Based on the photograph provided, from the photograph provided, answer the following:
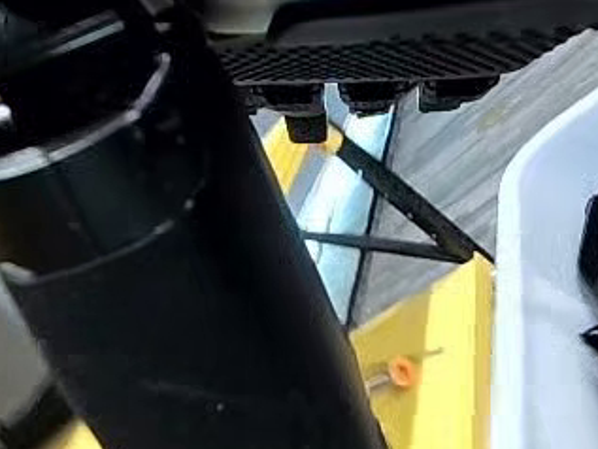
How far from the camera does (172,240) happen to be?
6.5 cm

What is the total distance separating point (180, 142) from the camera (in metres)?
0.064

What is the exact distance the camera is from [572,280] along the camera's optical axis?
0.407m

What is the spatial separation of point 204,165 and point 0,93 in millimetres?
22

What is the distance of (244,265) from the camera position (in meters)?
0.071

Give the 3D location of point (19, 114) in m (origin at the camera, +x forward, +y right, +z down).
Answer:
(0.063, -0.031, -0.012)

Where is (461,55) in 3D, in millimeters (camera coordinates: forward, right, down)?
(75, 21, -22)

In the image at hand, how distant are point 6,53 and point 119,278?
2.7 centimetres

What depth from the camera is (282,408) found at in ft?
0.255

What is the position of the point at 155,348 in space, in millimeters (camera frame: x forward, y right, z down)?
(70, -18, 15)

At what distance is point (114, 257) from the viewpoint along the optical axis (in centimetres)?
6.5

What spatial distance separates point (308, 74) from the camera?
80 millimetres

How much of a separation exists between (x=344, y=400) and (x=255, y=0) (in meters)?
0.056

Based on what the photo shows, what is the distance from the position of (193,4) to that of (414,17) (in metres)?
0.024

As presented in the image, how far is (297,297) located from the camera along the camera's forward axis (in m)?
0.077

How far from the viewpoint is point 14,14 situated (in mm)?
61

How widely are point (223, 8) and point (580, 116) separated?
416 millimetres
